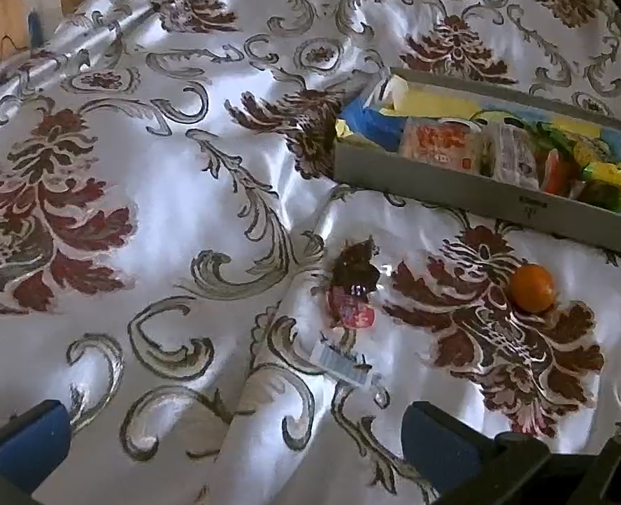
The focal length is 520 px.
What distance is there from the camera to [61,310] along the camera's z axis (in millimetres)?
246

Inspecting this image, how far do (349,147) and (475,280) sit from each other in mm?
146

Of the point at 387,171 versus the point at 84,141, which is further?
the point at 387,171

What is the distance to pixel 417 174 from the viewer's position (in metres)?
0.403

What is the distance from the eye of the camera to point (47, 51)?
46.4 centimetres

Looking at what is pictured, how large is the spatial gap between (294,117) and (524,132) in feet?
0.751

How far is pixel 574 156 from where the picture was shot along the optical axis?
0.402m

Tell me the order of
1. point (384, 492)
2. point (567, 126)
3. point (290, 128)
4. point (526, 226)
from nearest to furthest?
point (384, 492) < point (526, 226) < point (290, 128) < point (567, 126)

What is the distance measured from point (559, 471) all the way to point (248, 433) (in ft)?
0.468

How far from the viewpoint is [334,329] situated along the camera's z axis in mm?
269

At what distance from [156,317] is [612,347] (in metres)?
0.296

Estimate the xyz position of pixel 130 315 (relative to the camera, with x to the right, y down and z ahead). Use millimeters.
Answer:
(-93, 32, 256)

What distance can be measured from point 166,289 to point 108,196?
2.71 inches

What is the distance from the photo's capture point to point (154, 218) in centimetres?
31.0

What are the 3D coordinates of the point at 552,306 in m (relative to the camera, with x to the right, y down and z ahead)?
(0.174, 0.036, 0.342)

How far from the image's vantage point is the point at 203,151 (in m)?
0.357

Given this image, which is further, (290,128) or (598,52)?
(598,52)

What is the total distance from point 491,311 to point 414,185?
12.8cm

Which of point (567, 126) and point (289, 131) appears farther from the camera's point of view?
point (567, 126)

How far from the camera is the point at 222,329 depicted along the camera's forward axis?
10.25 inches

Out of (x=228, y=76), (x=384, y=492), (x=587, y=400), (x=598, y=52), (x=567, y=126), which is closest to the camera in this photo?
(x=384, y=492)

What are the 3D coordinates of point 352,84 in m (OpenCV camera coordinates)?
(0.051, -0.190, 0.568)

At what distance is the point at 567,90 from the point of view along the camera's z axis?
0.641 m
